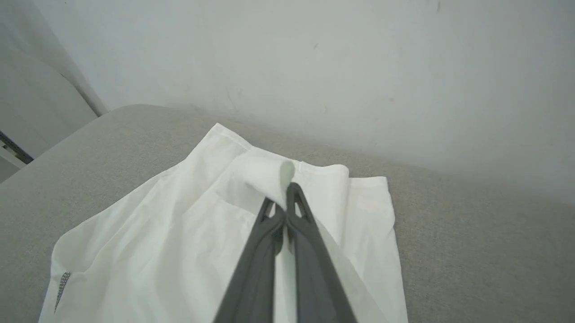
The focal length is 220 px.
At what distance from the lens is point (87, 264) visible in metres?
0.253

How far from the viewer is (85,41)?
67.0 cm

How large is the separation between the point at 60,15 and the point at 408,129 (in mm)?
1047

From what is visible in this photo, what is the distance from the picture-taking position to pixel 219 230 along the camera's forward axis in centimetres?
26.4

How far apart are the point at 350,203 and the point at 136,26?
696mm

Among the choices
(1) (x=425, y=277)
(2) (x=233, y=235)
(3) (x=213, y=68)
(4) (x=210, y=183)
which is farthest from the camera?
(3) (x=213, y=68)

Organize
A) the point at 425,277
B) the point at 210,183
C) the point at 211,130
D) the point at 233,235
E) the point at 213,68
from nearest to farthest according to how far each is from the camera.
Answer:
the point at 425,277 → the point at 233,235 → the point at 210,183 → the point at 211,130 → the point at 213,68

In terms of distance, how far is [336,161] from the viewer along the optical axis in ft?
1.106

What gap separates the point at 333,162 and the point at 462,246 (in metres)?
0.184

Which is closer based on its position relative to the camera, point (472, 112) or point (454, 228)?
point (454, 228)

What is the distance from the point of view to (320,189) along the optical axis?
29.1 centimetres

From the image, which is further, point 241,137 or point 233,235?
point 241,137

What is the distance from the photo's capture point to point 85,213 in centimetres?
31.6

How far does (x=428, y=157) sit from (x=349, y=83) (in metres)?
0.239

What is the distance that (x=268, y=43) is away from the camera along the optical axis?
0.464 m

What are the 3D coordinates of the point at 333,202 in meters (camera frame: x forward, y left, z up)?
(0.271, -0.055, -0.028)

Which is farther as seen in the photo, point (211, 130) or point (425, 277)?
point (211, 130)

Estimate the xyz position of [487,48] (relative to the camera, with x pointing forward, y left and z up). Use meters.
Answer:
(0.328, -0.309, 0.202)

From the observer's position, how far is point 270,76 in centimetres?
51.3

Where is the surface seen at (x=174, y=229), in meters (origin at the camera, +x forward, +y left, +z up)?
(0.271, 0.138, -0.063)

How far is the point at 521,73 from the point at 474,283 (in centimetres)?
35.2

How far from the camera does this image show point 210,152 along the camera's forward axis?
0.376m

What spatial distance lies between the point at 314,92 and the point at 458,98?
27.5 cm
